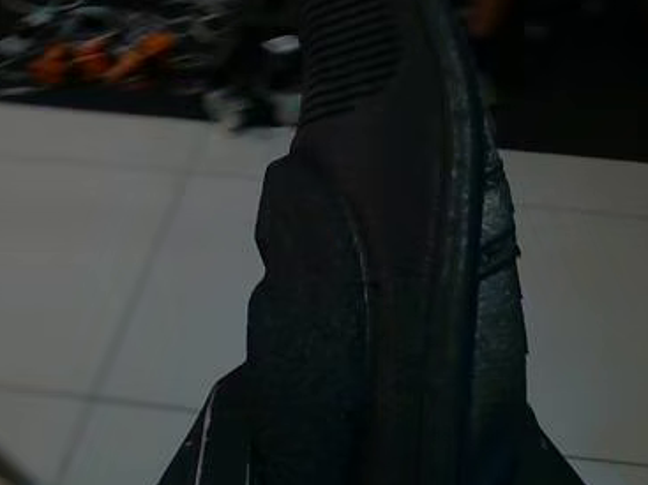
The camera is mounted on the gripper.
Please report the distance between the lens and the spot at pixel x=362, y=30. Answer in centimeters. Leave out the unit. 9.3
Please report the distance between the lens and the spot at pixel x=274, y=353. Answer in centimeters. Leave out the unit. 7.5
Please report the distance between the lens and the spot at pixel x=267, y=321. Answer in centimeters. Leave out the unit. 7.7
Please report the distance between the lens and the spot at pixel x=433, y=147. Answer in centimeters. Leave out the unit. 7.9
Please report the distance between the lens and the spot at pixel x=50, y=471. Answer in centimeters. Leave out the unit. 89.5
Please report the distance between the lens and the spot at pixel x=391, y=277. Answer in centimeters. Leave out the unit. 7.3
